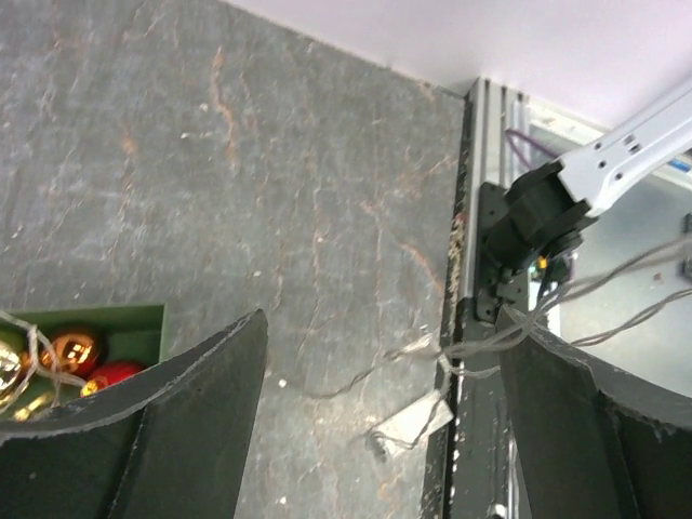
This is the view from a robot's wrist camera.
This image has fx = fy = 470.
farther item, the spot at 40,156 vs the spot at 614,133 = the spot at 40,156
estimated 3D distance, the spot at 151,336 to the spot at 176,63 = 13.1 inches
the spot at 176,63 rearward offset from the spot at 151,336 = 5.9 inches
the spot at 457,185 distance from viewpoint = 23.9 inches
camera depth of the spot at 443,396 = 18.6 inches
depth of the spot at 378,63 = 26.3 inches
